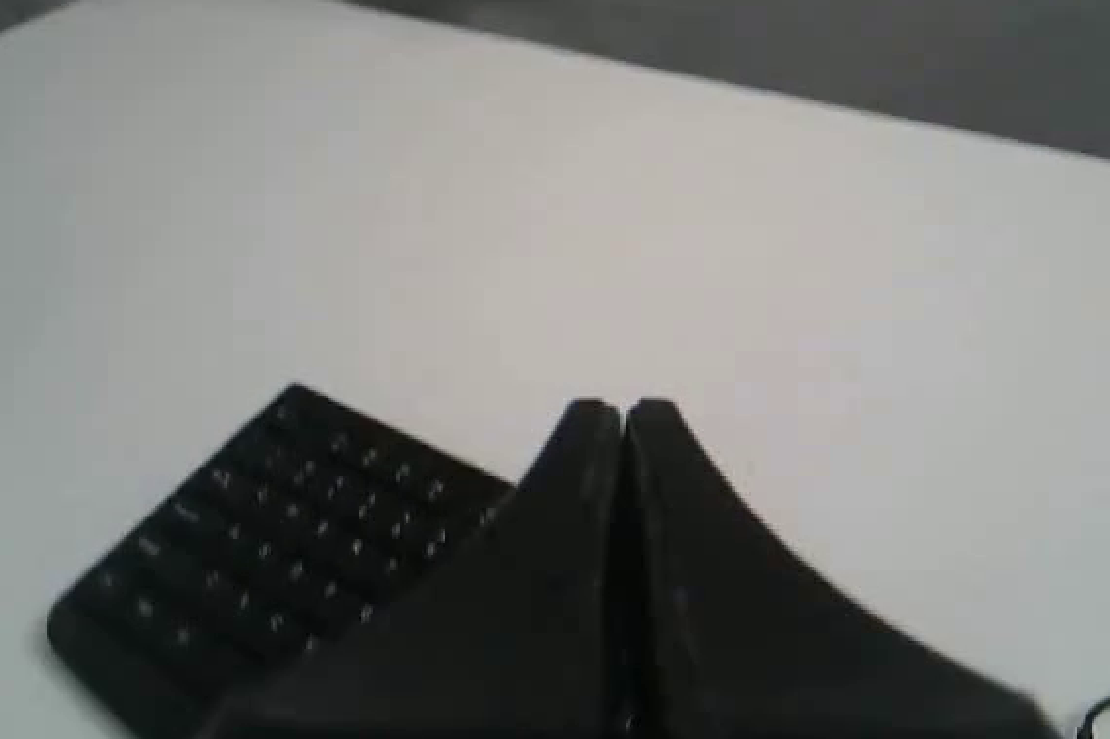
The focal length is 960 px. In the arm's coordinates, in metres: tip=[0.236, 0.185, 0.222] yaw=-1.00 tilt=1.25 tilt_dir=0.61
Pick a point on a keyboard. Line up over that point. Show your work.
Keyboard: pixel (320, 512)
Going straight down, the gripper lands: below the picture
Gap right in the picture ≈ -0.146 m
Gap up in the picture ≈ 0.176 m
Picture right, in the arm's axes = (cos(yaw), sin(yaw)) = (cos(-1.00), sin(-1.00)) = (0.540, -0.841)
Picture up, in the arm's axes = (-sin(yaw), cos(yaw)) = (0.841, 0.540)
Move = gap right · picture right + gap up · picture up = -0.146 · (0.540, -0.841) + 0.176 · (0.841, 0.540) = (0.069, 0.218) m
Target = tip + move = (0.236, 0.185) + (0.069, 0.218) = (0.305, 0.403) m
Distance to move = √(0.069² + 0.218²) = 0.229 m
Lined up before the move (within 0.02 m)? 0.229 ≥ 0.02, so no
